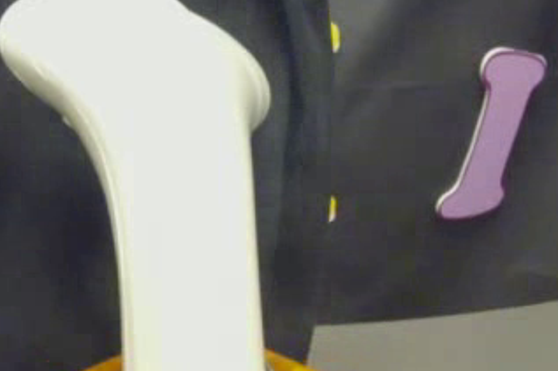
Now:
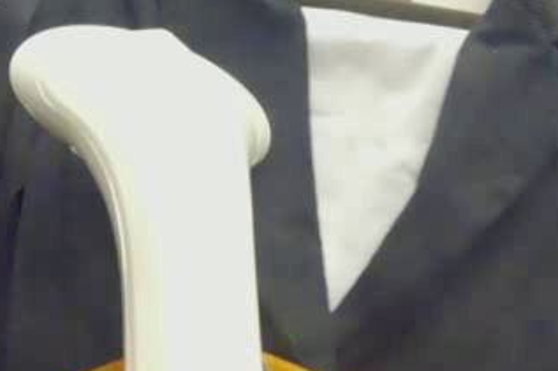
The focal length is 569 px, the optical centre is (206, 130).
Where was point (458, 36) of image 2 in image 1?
out of view
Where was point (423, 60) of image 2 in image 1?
out of view
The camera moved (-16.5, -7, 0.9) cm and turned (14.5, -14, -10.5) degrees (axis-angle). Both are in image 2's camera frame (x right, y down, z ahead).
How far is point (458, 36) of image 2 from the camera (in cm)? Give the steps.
Match in image 1: out of view, so can't triangulate
Depth ≈ 27.0 cm
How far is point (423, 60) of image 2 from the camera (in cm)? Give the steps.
Match in image 1: out of view, so can't triangulate
Depth ≈ 26.7 cm
